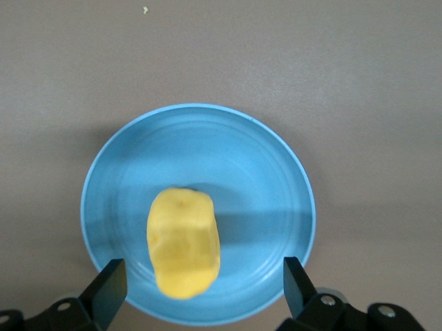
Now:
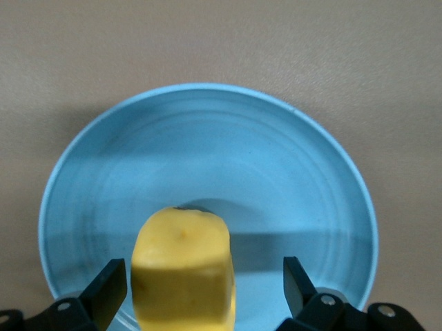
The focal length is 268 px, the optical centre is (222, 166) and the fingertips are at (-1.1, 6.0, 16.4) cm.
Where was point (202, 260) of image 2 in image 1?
[194, 219]
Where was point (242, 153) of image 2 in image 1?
[221, 149]
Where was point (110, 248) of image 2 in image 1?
[129, 223]
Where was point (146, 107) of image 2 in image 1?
[153, 120]
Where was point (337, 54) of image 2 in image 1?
[284, 80]
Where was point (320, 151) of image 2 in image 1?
[274, 147]
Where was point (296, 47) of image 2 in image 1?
[256, 76]
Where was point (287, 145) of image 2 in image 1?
[253, 143]
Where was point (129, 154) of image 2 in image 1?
[142, 153]
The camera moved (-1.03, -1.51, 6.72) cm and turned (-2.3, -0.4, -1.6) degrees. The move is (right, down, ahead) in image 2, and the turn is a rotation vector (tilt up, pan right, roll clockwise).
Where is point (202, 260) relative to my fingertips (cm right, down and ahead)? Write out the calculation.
Match in image 1: (194, 219)
Lens distortion: small
With the camera's turn undone = (194, 219) rotated by (2.3, 0.4, 1.6) degrees = (195, 207)
Shift in y = 207 - 260 = -53 px
Pixels from centre = 207 - 166 = 41 px
Depth = (focal length · move down - pixels from centre · move ahead) / shift = (268 · (-1.51) - 41 · 6.72) / (-53) = (-404.68 - 275.52) / (-53) = -680.2 / (-53) = 12.8 cm
Right of the camera = (x - centre x) · depth / focal length = (202 - 222) · 12.8 / 268 = -1.0 cm
Down from the camera = (y - centre y) · depth / focal length = (260 - 166) · 12.8 / 268 = 4.5 cm
Offset = (right, down, depth) - fingertips = (-1.0, 4.5, 12.8) - (-1.1, 6.0, 16.4) = (0.1, -1.5, -3.6) cm
Would the fingertips close on that exact spot? no
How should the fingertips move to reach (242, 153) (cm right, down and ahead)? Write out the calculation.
Match in image 1: (221, 149)
Lens distortion: small
With the camera's turn undone = (221, 149) rotated by (2.3, 0.4, 1.6) degrees = (223, 138)
Shift in x = 223 - 242 = -19 px
Pixels from centre = 223 - 222 = 1 px
Depth = (focal length · move right - pixels from centre · move ahead) / shift = (268 · (-1.03) - 1 · 6.72) / (-19) = (-276.04 - 6.72) / (-19) = -282.76 / (-19) = 14.9 cm
Right of the camera = (x - centre x) · depth / focal length = (242 - 222) · 14.9 / 268 = 1.1 cm
Down from the camera = (y - centre y) · depth / focal length = (153 - 166) · 14.9 / 268 = -0.7 cm
Offset = (right, down, depth) - fingertips = (1.1, -0.7, 14.9) - (-1.1, 6.0, 16.4) = (2.2, -6.7, -1.5) cm
Would the fingertips close on that exact spot? no
